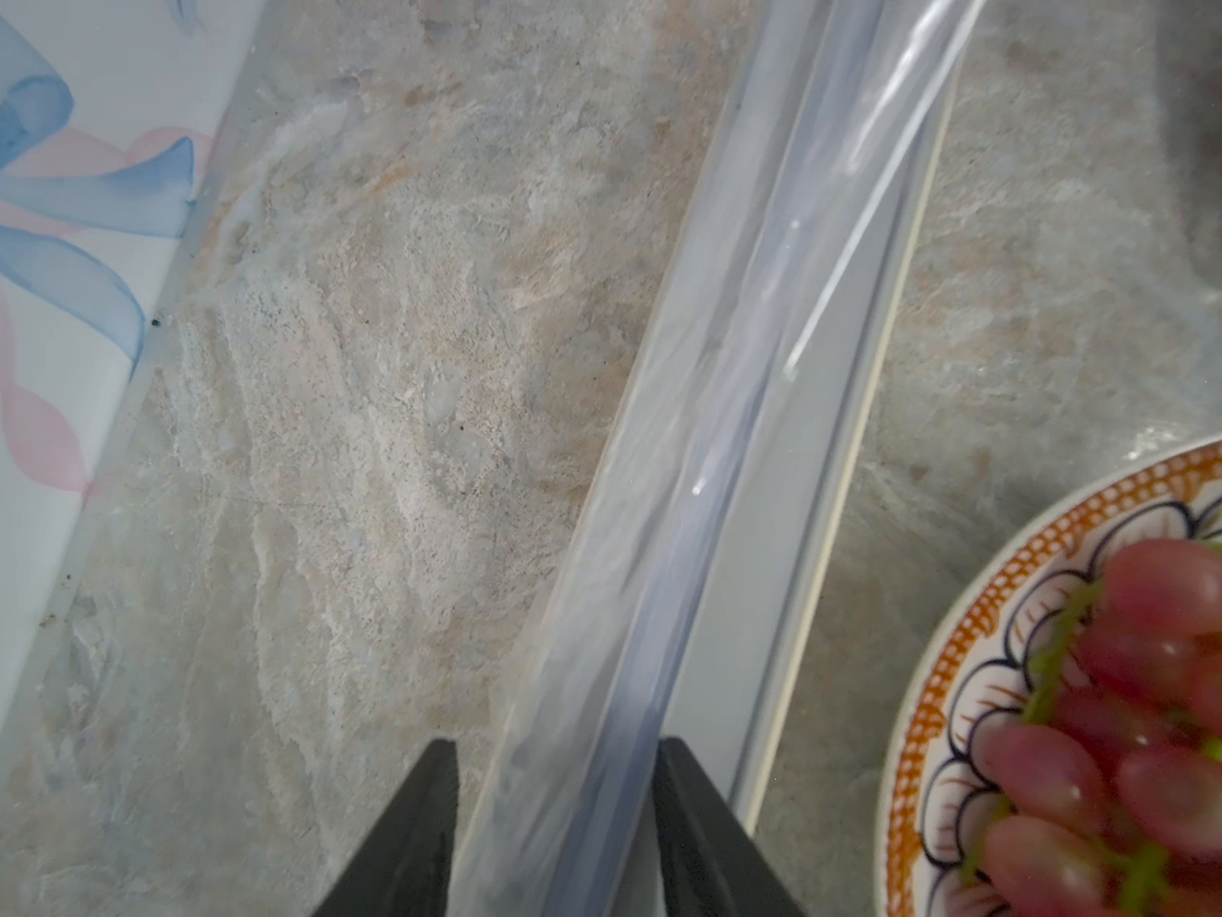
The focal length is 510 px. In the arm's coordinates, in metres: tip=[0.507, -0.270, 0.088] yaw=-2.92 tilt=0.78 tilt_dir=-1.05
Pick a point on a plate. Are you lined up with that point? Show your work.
Plate: at (1162, 485)
Going straight down, the gripper lands at: (622, 698)
Offset right in the image ≈ 0.126 m
Offset up in the image ≈ 0.049 m
Image right, in the arm's axes = (cos(yaw), sin(yaw)) = (cos(-2.92), sin(-2.92)) = (-0.976, -0.220)
Image up, in the arm's axes = (-sin(yaw), cos(yaw)) = (0.220, -0.976)
Move = offset right × image right + offset up × image up = 0.126 × (-0.976, -0.220) + 0.049 × (0.220, -0.976) = (-0.112, -0.076) m
Goal = tip + move = (0.507, -0.270) + (-0.112, -0.076) = (0.395, -0.346) m
Length of the move = √((-0.112)² + (-0.076)²) = 0.135 m
Lined up (within 0.02 m)? 0.135 ≥ 0.02, so no
